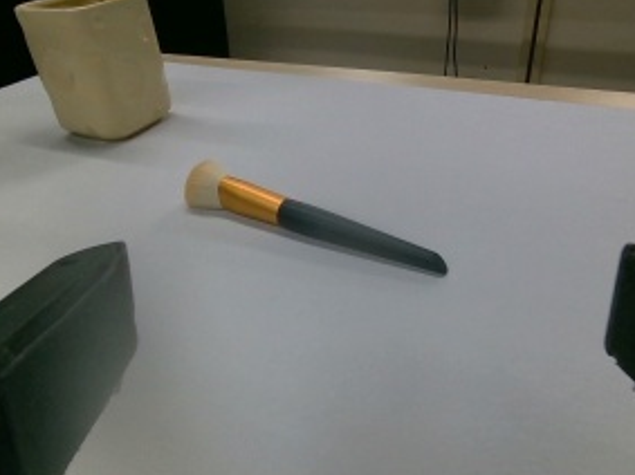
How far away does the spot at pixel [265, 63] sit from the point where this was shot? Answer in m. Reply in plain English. The distance between the lens and the spot at pixel [265, 63] is 0.64 m.
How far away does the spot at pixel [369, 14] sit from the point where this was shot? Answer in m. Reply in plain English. The distance between the lens and the spot at pixel [369, 14] is 1.50 m.
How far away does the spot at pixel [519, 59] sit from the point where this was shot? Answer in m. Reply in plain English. The distance between the lens and the spot at pixel [519, 59] is 1.40 m.
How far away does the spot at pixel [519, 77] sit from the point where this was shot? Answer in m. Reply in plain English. The distance between the lens and the spot at pixel [519, 77] is 1.42 m.
